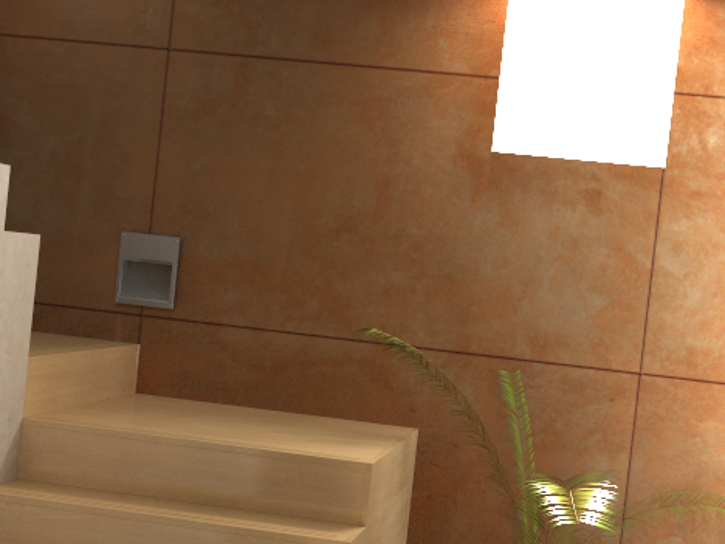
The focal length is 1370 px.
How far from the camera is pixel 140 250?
501cm

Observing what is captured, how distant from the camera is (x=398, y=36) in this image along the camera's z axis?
488cm

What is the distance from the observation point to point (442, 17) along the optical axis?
486 centimetres

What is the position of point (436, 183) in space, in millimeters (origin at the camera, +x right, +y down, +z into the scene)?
(260, -311, 4854)

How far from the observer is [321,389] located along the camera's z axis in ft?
16.1

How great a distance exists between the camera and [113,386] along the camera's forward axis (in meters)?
4.79

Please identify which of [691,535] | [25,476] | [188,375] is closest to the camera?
[25,476]

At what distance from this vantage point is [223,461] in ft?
12.9

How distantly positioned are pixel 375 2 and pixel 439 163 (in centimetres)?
62

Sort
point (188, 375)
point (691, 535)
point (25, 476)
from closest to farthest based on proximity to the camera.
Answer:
1. point (25, 476)
2. point (691, 535)
3. point (188, 375)

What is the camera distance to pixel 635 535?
186 inches

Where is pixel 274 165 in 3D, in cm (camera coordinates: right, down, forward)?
(-31, -38, 495)

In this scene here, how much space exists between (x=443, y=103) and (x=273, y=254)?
0.81 meters

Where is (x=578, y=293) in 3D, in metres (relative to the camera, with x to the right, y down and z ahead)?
(0.75, 0.08, 4.76)

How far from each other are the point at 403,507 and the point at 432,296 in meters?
0.75

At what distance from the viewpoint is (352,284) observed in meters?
4.90

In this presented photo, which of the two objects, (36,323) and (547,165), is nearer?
(547,165)

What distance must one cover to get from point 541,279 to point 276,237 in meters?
0.96

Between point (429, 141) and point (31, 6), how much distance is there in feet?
5.14

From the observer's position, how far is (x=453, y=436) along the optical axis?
4830 millimetres

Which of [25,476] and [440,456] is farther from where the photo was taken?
[440,456]

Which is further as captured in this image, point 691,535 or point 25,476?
point 691,535

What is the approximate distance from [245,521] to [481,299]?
1420 millimetres
